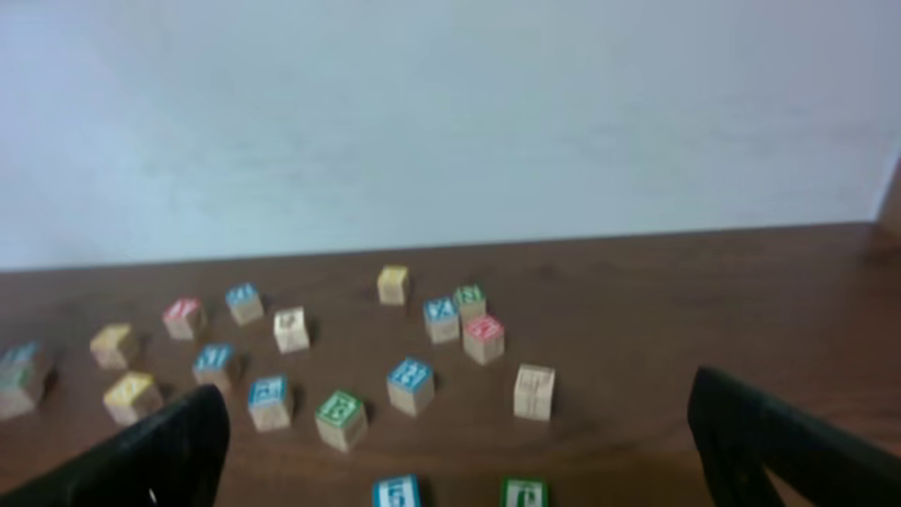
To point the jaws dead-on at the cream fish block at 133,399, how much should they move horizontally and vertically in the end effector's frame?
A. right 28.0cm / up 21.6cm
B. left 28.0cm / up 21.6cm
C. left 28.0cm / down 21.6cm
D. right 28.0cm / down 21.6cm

C

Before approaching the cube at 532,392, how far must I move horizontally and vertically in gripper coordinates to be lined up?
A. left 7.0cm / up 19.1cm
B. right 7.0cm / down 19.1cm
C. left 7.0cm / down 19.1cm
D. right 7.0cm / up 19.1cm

B

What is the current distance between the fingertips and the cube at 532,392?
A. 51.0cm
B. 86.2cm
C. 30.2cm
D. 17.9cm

C

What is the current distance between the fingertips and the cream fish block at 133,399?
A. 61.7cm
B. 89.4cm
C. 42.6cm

C

